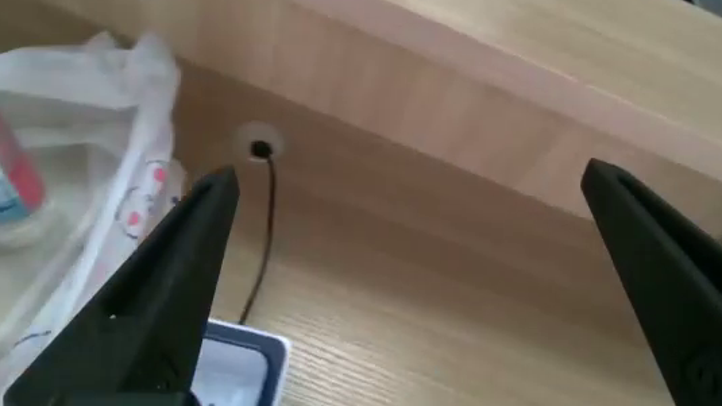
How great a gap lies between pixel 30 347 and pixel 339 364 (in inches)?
8.79

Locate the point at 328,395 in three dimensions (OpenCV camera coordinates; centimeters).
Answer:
(-2.5, 15.4, 35.0)

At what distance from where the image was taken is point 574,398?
0.40 meters

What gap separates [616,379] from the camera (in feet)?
1.39

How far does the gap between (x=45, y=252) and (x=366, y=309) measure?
288mm

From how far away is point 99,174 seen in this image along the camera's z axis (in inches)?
17.33

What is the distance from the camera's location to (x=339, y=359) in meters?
0.37

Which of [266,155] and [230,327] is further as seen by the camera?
[266,155]

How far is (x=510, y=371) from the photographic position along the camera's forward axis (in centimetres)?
39.7

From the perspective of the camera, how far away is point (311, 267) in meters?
0.41

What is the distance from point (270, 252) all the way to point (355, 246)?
0.08m

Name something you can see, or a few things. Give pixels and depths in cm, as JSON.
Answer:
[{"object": "bag", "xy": [105, 132], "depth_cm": 44.0}, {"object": "scanner", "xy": [234, 368], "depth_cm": 32.6}]

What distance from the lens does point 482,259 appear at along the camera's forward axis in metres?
0.46

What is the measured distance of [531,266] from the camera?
46.9cm

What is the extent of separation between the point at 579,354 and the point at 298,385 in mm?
278

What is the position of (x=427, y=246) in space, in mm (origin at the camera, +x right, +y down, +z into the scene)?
(69, 44, 448)
